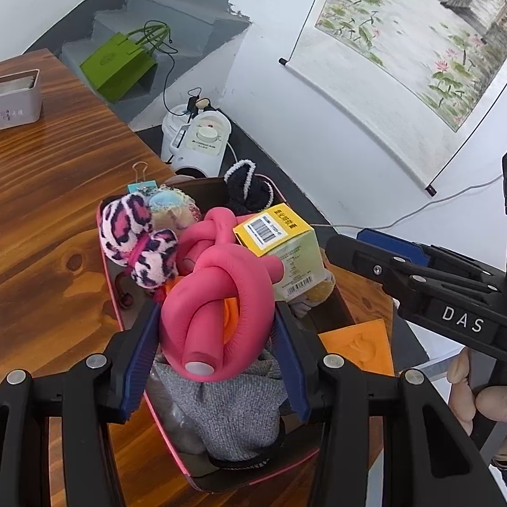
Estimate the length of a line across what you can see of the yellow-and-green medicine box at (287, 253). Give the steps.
Physical span ≈ 6.8 cm
Edges: (261, 211), (310, 289)
Span in pixels = sqrt((310 - 261)^2 + (289 - 211)^2) = 92 px
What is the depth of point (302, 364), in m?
0.076
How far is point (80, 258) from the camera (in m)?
0.247
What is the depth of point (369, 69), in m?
0.743
